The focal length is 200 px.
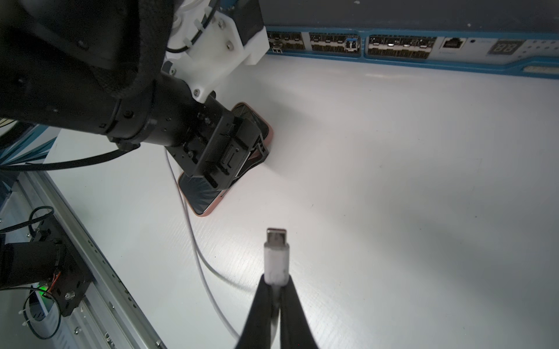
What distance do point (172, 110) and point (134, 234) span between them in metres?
0.253

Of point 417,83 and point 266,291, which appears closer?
point 266,291

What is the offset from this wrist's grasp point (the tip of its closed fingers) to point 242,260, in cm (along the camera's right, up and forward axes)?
(-4.0, -4.9, 14.2)

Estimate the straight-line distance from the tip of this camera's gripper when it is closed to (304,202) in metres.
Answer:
0.135

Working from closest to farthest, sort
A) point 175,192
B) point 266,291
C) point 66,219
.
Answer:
1. point 266,291
2. point 175,192
3. point 66,219

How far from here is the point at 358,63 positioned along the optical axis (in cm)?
23.5

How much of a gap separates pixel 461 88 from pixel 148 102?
11.00 inches

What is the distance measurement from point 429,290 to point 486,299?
38 millimetres

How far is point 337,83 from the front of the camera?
23.9cm

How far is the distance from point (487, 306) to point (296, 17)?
31.2 cm

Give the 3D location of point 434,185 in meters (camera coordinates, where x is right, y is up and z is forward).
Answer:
(0.150, -0.012, 0.185)

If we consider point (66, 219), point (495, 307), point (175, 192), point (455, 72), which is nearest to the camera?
point (495, 307)

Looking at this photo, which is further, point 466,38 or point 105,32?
point 466,38

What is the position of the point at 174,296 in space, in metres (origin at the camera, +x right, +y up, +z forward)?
(-0.135, -0.155, 0.262)

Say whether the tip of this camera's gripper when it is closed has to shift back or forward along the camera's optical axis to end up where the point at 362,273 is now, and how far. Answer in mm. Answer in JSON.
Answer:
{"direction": "forward", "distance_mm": 96}

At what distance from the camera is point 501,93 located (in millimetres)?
180

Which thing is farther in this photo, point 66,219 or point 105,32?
point 66,219

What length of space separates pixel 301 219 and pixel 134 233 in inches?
10.75

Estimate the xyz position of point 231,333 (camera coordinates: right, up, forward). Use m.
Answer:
(-0.049, -0.172, 0.224)

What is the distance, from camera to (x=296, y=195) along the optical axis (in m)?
0.230

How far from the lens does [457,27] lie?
165 millimetres

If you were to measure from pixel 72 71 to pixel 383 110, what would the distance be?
0.251 meters

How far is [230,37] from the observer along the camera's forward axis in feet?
0.529

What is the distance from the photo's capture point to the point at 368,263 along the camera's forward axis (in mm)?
191

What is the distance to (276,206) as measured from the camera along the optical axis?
0.236 metres

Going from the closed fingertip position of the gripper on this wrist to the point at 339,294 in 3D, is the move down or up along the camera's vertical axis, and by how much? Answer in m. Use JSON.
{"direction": "down", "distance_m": 0.063}

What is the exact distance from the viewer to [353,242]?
0.199 meters
